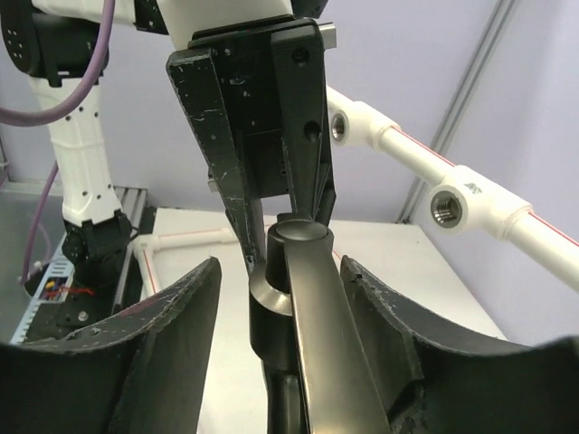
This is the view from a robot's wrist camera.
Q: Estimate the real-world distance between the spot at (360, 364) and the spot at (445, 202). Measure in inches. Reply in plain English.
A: The distance is about 8.6 in.
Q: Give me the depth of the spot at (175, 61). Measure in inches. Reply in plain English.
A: Somewhere near 5.8 in.
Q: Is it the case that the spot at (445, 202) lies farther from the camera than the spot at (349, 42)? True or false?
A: False
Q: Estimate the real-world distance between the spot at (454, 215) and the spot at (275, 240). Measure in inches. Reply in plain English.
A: About 7.8 in apart.
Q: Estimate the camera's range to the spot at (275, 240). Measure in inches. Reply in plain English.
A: That's 4.0 in.
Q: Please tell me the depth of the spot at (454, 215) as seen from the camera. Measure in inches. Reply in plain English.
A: Roughly 10.1 in.
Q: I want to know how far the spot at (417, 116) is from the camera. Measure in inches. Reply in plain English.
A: About 34.9 in.
